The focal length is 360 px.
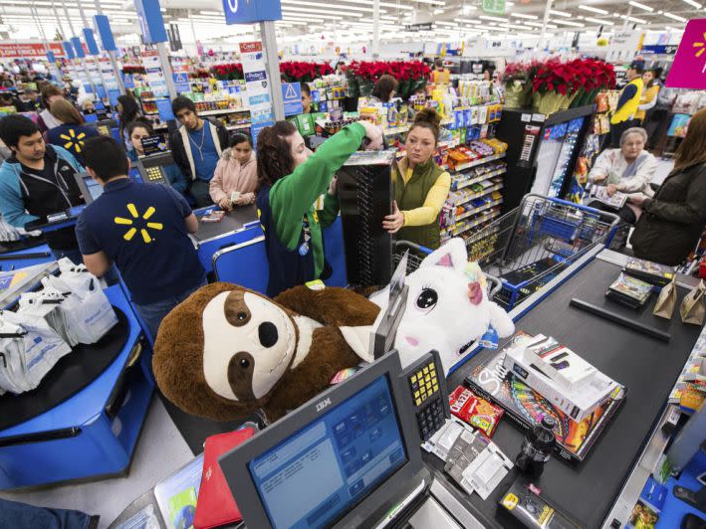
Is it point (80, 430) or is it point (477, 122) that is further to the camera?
point (477, 122)

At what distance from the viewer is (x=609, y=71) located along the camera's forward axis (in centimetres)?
414

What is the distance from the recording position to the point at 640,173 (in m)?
3.52

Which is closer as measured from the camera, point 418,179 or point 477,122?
point 418,179

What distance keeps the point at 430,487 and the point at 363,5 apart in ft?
88.4

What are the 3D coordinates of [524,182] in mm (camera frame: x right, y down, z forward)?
(2082, -997, 4257)

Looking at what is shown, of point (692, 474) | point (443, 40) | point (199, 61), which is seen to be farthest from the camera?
point (443, 40)

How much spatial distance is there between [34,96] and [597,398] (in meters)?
15.9

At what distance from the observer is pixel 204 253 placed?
2841 millimetres

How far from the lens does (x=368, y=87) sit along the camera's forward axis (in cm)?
450

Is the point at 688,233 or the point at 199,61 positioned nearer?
the point at 688,233

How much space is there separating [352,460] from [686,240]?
10.3 feet

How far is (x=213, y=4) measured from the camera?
1693 centimetres

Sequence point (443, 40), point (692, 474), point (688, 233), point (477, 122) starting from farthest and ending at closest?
point (443, 40)
point (477, 122)
point (688, 233)
point (692, 474)

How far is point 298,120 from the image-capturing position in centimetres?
386

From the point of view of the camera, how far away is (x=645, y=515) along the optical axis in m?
1.02

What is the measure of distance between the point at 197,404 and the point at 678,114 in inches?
463

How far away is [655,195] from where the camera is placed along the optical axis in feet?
8.98

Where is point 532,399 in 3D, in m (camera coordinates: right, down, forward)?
(0.63, 0.48, 1.24)

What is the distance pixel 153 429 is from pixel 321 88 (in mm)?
5111

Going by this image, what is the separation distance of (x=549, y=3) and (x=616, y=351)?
1663 cm

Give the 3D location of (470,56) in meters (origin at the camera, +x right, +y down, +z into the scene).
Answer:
(4.00, -7.07, 11.96)

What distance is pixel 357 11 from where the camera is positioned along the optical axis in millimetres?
24799
